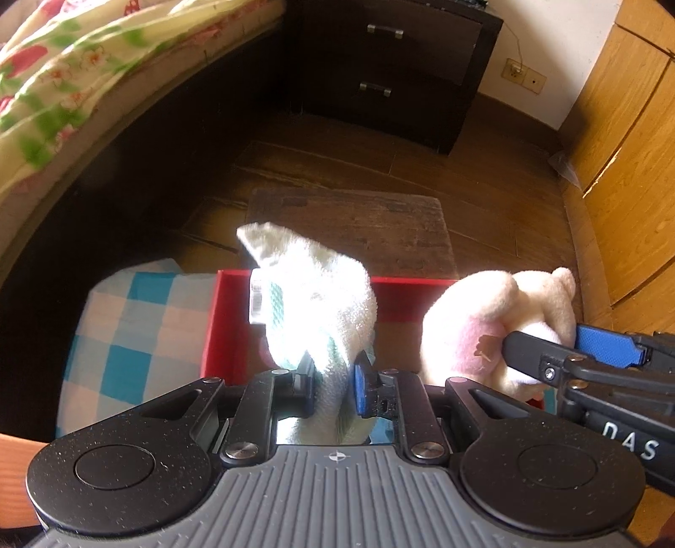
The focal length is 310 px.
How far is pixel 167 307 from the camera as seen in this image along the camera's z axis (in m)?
0.300

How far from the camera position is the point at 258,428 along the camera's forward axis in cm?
6.8

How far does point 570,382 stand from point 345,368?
85 millimetres

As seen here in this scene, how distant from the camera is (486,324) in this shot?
4.97 inches

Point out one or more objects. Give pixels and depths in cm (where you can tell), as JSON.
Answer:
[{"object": "bear", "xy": [484, 323], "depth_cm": 12.6}, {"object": "white towel", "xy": [311, 304], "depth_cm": 13.7}, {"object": "brown mat", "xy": [358, 228], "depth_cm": 39.2}, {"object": "wooden wardrobe", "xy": [625, 147]}, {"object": "red box", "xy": [220, 319], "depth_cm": 24.3}]

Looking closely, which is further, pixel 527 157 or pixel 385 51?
pixel 527 157

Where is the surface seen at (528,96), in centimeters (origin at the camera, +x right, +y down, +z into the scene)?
(73.7, -72.5, 88.5)

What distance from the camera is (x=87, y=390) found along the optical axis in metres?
0.241

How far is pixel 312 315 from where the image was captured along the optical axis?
0.134 metres

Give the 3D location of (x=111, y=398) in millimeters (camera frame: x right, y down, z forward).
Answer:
(-227, 115, 242)

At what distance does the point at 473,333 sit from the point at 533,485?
0.089 metres

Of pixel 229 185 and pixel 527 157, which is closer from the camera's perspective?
pixel 229 185

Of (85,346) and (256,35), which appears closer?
(85,346)

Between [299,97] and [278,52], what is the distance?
0.623ft

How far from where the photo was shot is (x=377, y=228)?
39.5 centimetres

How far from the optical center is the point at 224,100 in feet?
1.920

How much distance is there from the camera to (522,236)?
0.760 metres

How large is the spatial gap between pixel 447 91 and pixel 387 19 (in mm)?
254
